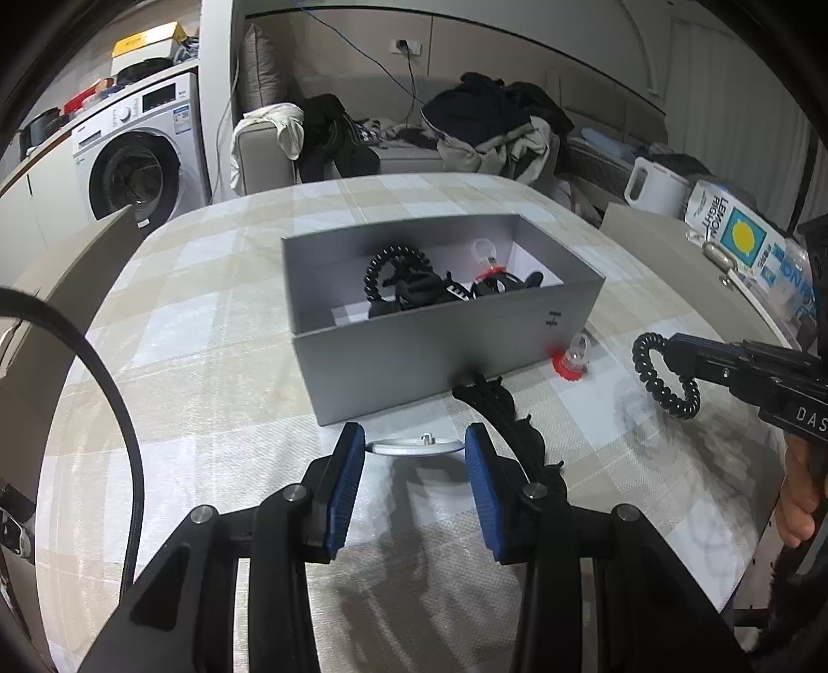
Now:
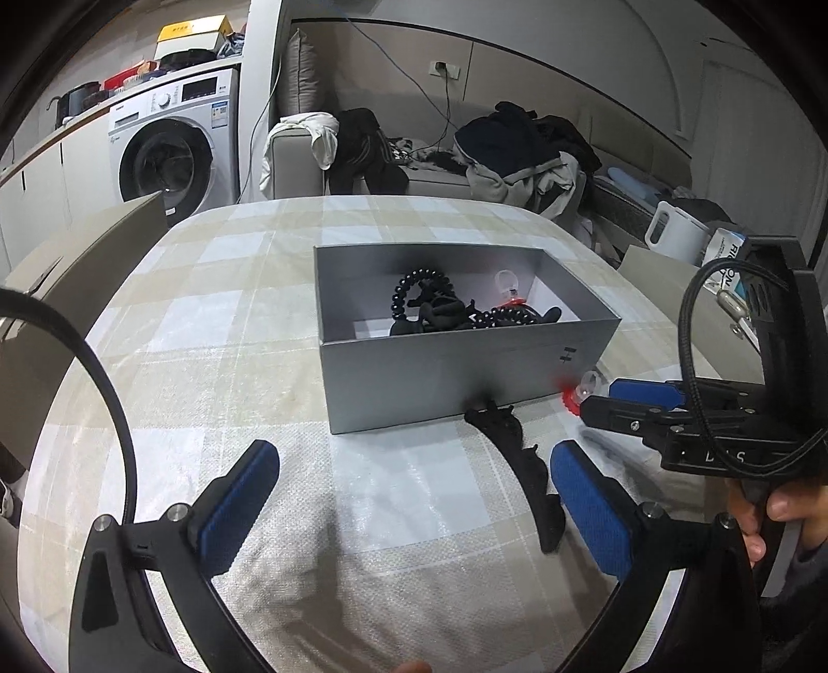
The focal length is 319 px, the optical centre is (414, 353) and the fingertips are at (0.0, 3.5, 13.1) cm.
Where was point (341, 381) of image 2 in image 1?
[321, 371]
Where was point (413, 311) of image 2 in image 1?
[389, 291]
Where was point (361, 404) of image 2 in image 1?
[345, 392]
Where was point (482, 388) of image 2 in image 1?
[467, 362]
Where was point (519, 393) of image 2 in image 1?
[506, 363]
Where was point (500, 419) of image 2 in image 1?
[489, 391]
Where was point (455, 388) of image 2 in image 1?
[440, 365]
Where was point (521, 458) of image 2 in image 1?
[515, 430]
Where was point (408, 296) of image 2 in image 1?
[381, 276]
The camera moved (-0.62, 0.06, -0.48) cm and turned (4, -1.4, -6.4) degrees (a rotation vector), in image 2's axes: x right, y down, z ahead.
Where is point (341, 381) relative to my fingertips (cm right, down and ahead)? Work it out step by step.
Match in image 1: (321, 371)
Lens distortion: too large to triangulate
Depth ≈ 13.8 cm
Right of the camera = (x − centre x) × depth / focal length = (341 − 414) × 13.8 / 319 = -3.2 cm
Down from the camera = (y − centre y) × depth / focal length = (381 − 353) × 13.8 / 319 = 1.2 cm
From the fingertips = (right, down, depth) − fingertips = (-3.2, 1.2, 13.8) − (0.0, 3.5, 13.1) = (-3.2, -2.3, 0.7) cm
If I closed now, would that point be between the fingertips? no
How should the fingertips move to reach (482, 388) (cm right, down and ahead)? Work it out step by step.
Match in image 1: (467, 362)
Lens distortion: small
With the camera's turn undone = (467, 362) rotated by (-4, 1.4, 6.4) degrees = (473, 391)
Shift in x = 473 − 482 = -9 px, too small to triangulate
Depth ≈ 17.3 cm
Right of the camera = (x − centre x) × depth / focal length = (482 − 414) × 17.3 / 319 = 3.7 cm
Down from the camera = (y − centre y) × depth / focal length = (388 − 353) × 17.3 / 319 = 1.9 cm
From the fingertips = (right, down, depth) − fingertips = (3.7, 1.9, 17.3) − (0.0, 3.5, 13.1) = (3.7, -1.6, 4.2) cm
If I closed now, would that point be between the fingertips? no
